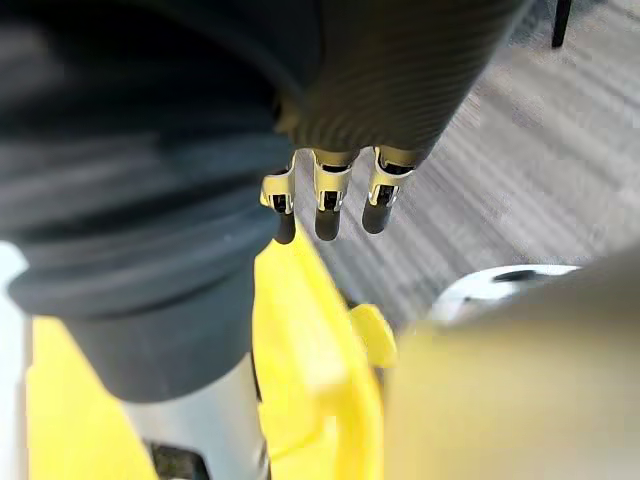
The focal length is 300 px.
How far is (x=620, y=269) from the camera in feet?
0.449

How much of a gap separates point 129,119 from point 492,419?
0.642 feet

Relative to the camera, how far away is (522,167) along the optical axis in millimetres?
555

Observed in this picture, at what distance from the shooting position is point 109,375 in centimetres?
5.7

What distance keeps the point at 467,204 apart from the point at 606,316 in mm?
500

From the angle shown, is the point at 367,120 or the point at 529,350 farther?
the point at 529,350

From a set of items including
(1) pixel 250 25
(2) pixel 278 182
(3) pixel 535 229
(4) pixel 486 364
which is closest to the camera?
(1) pixel 250 25

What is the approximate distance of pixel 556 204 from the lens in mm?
517

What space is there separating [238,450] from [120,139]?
69 mm

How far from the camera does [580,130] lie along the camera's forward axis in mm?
525

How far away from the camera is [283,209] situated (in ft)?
0.452

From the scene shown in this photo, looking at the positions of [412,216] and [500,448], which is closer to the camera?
[500,448]

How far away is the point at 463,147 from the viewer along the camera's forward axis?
617mm

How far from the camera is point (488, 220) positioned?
1.839 ft

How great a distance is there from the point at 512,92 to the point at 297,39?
0.743 metres

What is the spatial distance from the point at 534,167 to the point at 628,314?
1.745 ft

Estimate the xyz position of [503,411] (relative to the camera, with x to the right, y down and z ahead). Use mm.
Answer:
(99, 81, 154)

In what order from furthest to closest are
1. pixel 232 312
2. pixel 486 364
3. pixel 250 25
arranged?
pixel 486 364
pixel 232 312
pixel 250 25

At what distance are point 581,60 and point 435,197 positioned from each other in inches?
14.18

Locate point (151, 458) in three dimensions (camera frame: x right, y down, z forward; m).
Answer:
(-0.035, 0.045, 0.066)

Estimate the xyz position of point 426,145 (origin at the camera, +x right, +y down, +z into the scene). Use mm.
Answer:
(36, -34, 93)

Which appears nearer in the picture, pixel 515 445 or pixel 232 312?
pixel 232 312

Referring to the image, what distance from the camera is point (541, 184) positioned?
1.754 ft
